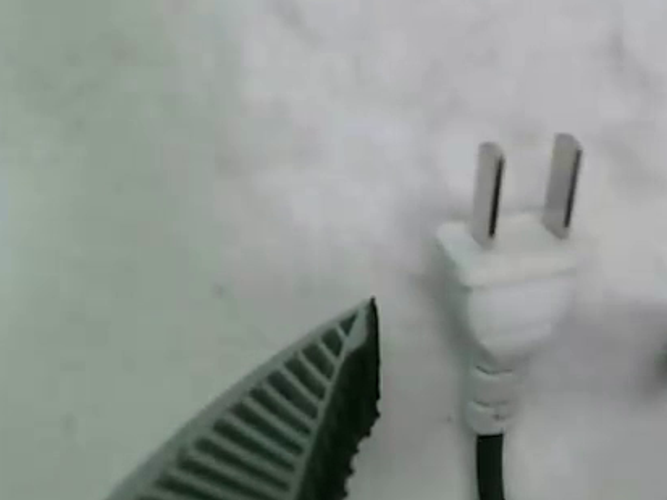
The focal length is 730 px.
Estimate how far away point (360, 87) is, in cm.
12.9
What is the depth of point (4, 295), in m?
0.158
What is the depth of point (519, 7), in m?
0.120
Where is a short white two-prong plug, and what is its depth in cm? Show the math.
Location: (512, 263)
Edges: (450, 283), (574, 285)
Span in the image = √((574 − 450)² + (285 − 283)²) = 124 px
Physical span ≈ 2.1 cm
Distance from the camera = focal length × physical span / span in the image = 730 × 2.1 / 124 = 12.4 cm
